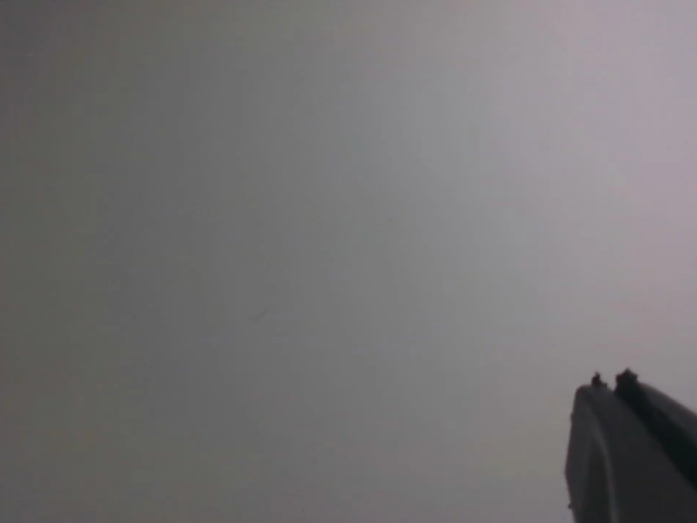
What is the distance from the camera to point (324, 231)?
1.484 ft

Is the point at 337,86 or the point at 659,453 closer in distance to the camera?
the point at 659,453

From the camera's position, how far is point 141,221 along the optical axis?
445 mm

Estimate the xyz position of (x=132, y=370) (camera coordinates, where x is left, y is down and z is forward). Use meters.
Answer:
(0.146, 0.073, 0.446)

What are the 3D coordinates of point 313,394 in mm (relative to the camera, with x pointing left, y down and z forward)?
(24, 92, 454)

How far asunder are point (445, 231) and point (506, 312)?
0.072 meters

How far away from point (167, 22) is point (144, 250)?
153mm

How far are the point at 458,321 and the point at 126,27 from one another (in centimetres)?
29.9

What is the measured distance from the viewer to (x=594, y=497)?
0.285 feet

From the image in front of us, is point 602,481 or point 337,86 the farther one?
point 337,86

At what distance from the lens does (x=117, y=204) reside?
444 mm

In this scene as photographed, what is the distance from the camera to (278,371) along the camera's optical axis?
1.483ft

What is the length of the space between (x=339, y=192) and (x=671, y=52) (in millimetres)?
255

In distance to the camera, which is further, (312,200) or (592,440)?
(312,200)

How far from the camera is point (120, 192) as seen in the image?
444 millimetres

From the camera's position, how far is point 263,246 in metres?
0.450

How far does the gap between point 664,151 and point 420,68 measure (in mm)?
182

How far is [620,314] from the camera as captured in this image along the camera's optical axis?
18.39 inches

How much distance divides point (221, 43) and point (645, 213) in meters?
0.317

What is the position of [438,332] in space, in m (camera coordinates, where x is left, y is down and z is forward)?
(-0.063, 0.050, 0.459)

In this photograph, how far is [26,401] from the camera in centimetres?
44.1
